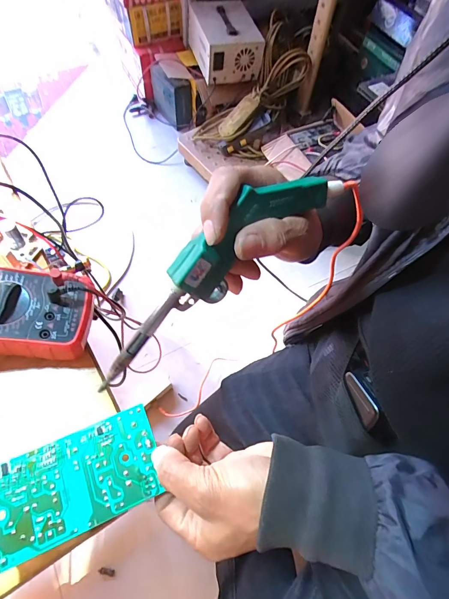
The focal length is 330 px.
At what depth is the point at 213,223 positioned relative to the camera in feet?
0.705

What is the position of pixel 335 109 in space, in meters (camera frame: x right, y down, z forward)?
(0.344, -0.588, 1.029)

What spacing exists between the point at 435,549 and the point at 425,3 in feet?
4.898

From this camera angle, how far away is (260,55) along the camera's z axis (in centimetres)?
114.2

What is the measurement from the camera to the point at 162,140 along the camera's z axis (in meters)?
1.290

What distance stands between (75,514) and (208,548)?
10.5cm

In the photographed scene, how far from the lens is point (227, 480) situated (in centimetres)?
23.0

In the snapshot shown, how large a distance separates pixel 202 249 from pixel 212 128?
110.5cm

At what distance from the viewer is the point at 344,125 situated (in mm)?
1069

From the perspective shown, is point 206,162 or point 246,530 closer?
point 246,530

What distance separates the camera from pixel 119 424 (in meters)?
0.281

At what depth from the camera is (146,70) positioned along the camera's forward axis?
115.1cm

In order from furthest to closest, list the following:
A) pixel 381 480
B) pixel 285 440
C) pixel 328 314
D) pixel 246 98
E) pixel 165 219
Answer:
pixel 165 219, pixel 246 98, pixel 328 314, pixel 285 440, pixel 381 480

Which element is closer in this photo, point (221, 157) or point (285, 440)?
point (285, 440)

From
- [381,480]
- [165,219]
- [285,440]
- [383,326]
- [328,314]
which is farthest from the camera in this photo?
[165,219]

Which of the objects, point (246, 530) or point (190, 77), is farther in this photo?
point (190, 77)

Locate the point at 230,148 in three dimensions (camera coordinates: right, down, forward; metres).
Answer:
(0.021, -0.522, 1.144)

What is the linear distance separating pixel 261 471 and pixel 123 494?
114 millimetres

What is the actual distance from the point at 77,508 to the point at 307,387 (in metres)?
0.322

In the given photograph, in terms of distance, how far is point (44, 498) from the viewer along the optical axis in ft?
0.838

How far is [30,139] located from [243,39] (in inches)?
33.14

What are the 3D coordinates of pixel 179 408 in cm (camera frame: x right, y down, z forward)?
(-11.6, 28.0, 85.4)

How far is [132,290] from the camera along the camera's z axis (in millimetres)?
1019
